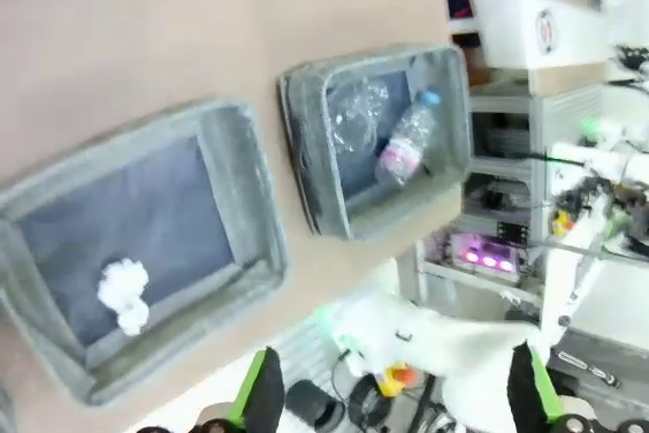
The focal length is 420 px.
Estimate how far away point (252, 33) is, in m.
0.428
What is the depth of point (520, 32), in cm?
127.0
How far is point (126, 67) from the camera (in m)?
0.337
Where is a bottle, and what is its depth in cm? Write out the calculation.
Position in the image: (399, 160)
Endpoints: (394, 130), (427, 146)
Apparent size = √((427 - 394)² + (146 - 130)²) = 37 px
Physical size ≈ 5.7 cm
Depth = focal length · physical size / apparent size = 420 · 5.7 / 37 = 64.7 cm
